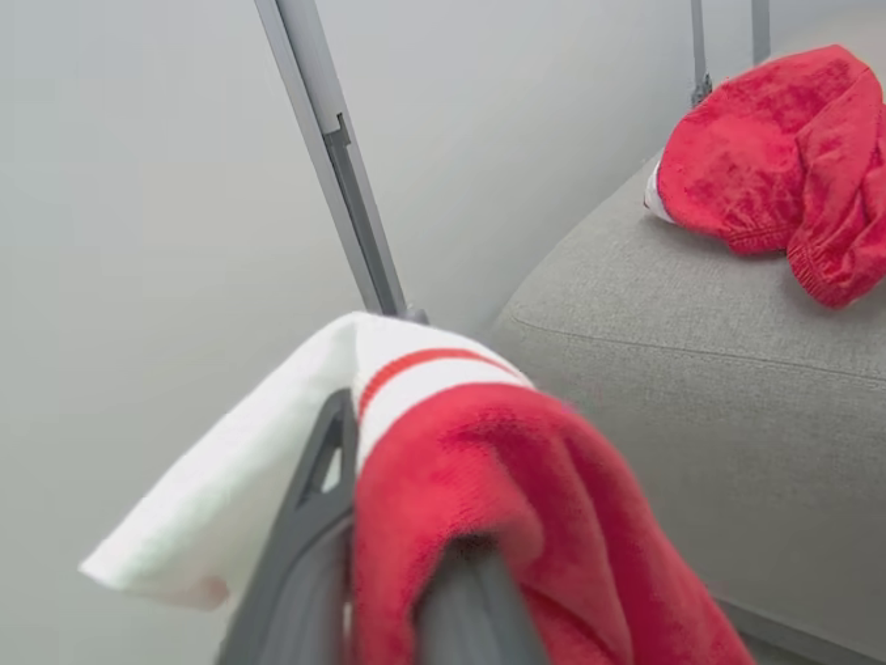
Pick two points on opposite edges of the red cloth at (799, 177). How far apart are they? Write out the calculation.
Real size ≈ 14.2 cm
Edges: (758, 253), (863, 63)
Apparent size = sqrt((863 - 758)^2 + (253 - 63)^2) = 217 px
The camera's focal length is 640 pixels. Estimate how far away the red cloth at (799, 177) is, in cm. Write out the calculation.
Depth = focal length * real size / apparent size = 640 * 14.2 / 217 = 41.9 cm
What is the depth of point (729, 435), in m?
0.42
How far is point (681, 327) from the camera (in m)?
0.45
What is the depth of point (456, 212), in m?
0.87
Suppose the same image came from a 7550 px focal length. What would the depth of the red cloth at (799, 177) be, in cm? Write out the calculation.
Depth = focal length * real size / apparent size = 7550 * 14.2 / 217 = 494.1 cm
